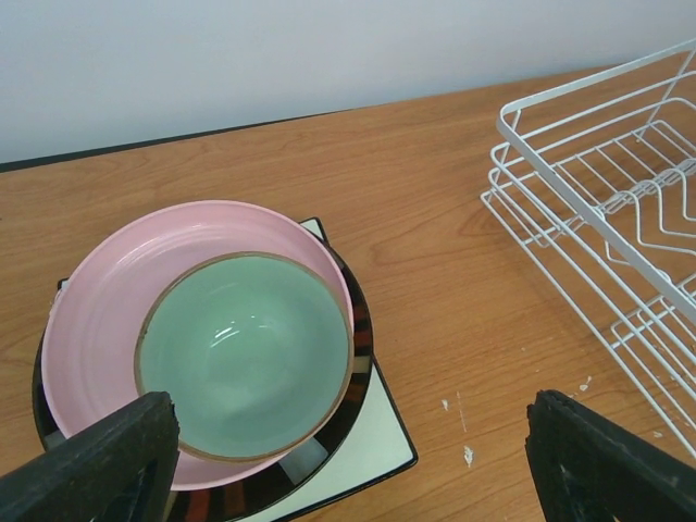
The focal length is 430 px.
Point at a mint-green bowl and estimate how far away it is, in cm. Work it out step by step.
Location: (245, 339)
Edge pixels: (185, 273), (307, 438)
Apparent span = √((307 - 185)² + (438 - 273)²) = 205 px
Physical span ≈ 12.0 cm
Distance from the camera = focal length × physical span / apparent span = 430 × 12.0 / 205 = 25.2 cm
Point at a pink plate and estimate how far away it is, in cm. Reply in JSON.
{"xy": [98, 312], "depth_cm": 29.4}
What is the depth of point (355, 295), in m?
0.314
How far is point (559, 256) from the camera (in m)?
0.406
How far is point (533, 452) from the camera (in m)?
0.092
